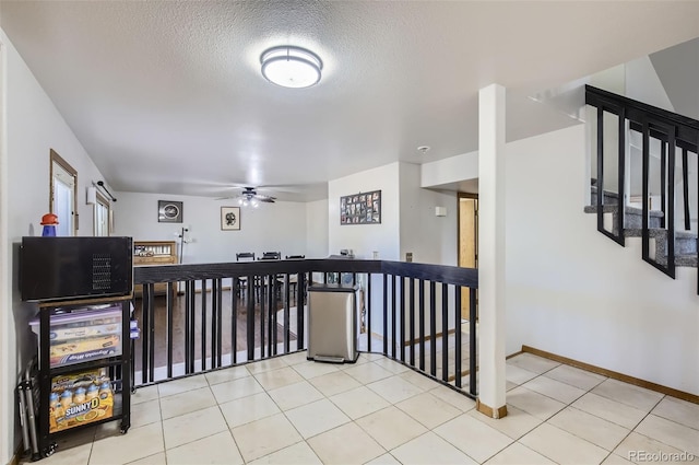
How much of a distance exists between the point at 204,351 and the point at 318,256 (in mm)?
6325

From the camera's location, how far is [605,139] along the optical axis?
126 inches

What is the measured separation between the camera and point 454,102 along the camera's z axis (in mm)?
2432

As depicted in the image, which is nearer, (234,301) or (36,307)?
(36,307)

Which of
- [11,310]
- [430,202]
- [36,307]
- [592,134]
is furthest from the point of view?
[430,202]

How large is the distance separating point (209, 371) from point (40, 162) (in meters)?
2.07

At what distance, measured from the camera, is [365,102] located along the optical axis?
241 centimetres

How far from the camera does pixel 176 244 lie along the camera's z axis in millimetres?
7910

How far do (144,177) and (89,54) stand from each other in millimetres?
4330

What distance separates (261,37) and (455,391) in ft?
9.19

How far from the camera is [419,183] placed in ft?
14.8

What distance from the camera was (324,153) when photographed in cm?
389

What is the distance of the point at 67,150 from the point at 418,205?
12.9ft

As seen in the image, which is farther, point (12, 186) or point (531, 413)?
point (531, 413)

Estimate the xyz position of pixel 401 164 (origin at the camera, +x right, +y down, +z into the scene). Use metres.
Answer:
(0.71, -0.92, 4.30)

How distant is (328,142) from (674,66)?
392 centimetres

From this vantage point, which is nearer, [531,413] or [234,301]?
[531,413]

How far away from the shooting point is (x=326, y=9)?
56.2 inches

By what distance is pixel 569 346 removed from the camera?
3.15 m

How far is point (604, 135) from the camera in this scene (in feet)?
10.4

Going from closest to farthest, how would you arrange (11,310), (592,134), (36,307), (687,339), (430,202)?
1. (11,310)
2. (36,307)
3. (687,339)
4. (592,134)
5. (430,202)

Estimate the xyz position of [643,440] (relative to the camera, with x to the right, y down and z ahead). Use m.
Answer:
(1.83, 1.29, 1.97)

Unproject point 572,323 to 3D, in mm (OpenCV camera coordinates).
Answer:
(2212, 898, 3127)
